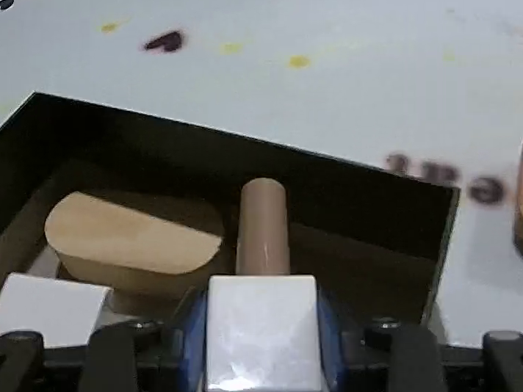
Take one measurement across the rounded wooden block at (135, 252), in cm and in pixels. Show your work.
True size ≈ 4.8 cm
Endpoints: (129, 297), (143, 194)
Size in pixels = √((143 - 129)² + (297 - 194)²) = 104 px
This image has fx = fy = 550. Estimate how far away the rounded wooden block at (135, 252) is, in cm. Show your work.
Depth = focal length × true size / size in pixels = 550 × 4.8 / 104 = 25.4 cm
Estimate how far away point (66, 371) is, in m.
0.082
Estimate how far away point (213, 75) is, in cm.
35.1
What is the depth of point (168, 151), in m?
0.231
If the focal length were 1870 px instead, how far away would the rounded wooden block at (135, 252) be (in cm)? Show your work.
Depth = focal length × true size / size in pixels = 1870 × 4.8 / 104 = 86.3 cm
